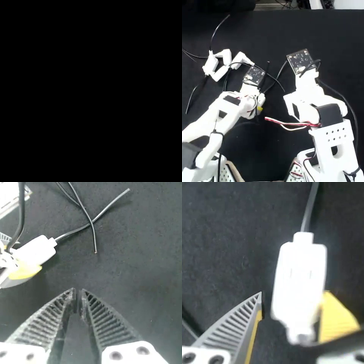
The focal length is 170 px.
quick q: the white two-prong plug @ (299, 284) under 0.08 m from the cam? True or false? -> false
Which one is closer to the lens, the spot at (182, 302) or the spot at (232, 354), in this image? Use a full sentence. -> Of the spot at (182, 302) and the spot at (232, 354), the shallower in depth is the spot at (232, 354).
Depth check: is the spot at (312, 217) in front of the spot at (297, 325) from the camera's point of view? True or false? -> false
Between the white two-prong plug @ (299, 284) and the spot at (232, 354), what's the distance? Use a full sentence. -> The Euclidean distance from the white two-prong plug @ (299, 284) to the spot at (232, 354) measures 0.051 m.
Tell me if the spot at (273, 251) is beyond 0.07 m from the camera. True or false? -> true
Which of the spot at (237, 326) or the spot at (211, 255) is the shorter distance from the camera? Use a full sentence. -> The spot at (237, 326) and the spot at (211, 255) differ in depth, and the closer of them is the spot at (237, 326).
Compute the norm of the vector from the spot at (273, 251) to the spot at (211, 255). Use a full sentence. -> As the crow flies, the spot at (273, 251) to the spot at (211, 255) is 0.047 m.
